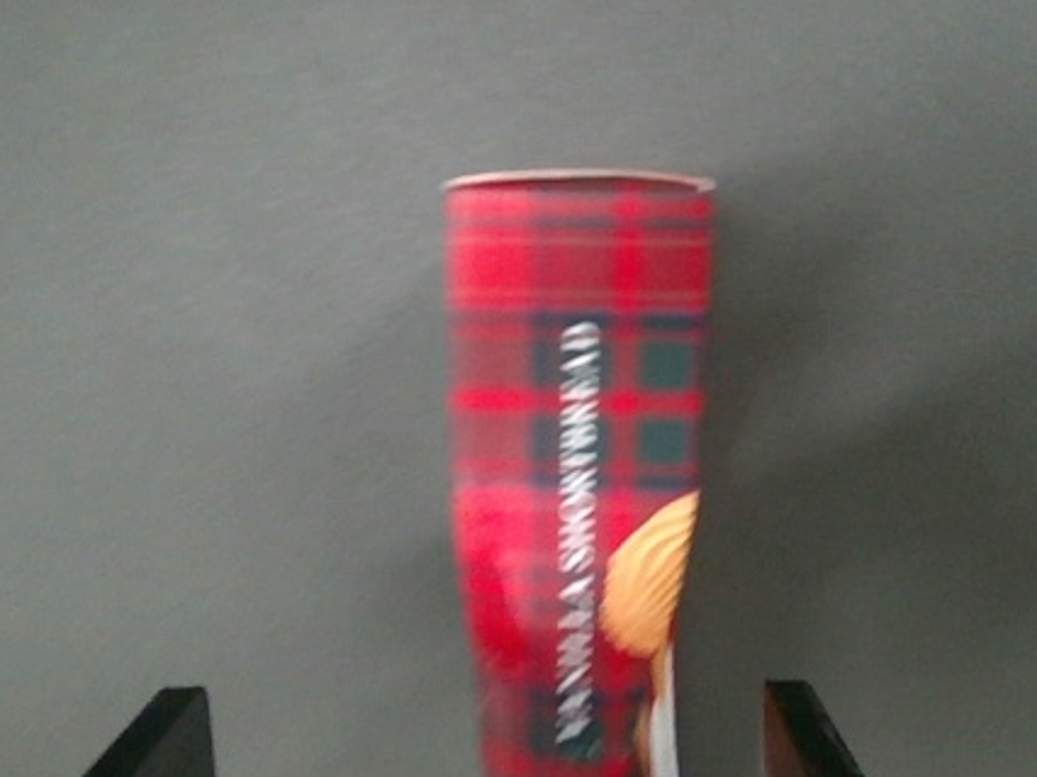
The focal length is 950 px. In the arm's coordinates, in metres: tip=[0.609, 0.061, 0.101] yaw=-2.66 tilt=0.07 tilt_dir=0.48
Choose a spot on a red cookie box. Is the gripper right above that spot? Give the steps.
Red cookie box: pixel (578, 522)
Where the gripper would land: (479, 690)
Offset right in the picture ≈ 0.018 m
Offset up in the picture ≈ 0.034 m
Picture right, in the arm's axes = (cos(yaw), sin(yaw)) = (cos(-2.66), sin(-2.66)) = (-0.886, -0.463)
Picture up, in the arm's axes = (-sin(yaw), cos(yaw)) = (0.463, -0.886)
Move = offset right × picture right + offset up × picture up = 0.018 × (-0.886, -0.463) + 0.034 × (0.463, -0.886) = (0.000, -0.038) m
Goal = tip + move = (0.609, 0.061) + (0.000, -0.038) = (0.609, 0.023) m
Length of the move = √(0.000² + (-0.038)²) = 0.038 m
Lined up (within 0.02 m)? 0.038 ≥ 0.02, so no
